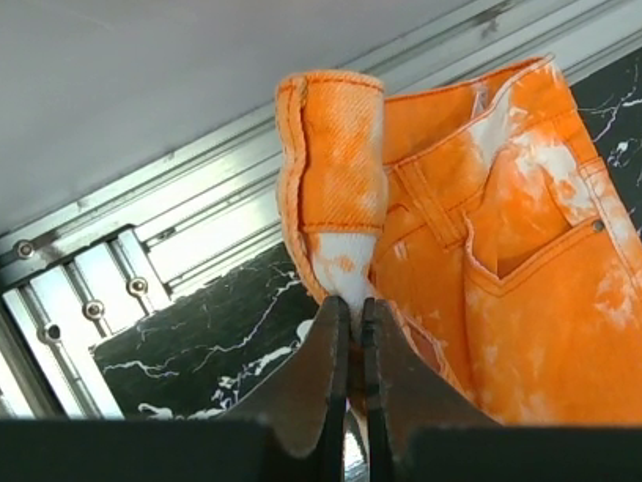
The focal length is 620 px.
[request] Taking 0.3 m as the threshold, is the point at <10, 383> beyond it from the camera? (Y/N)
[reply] Y
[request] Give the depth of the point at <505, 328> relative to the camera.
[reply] About 0.343 m.
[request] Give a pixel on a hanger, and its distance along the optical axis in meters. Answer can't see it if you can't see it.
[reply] can't see it
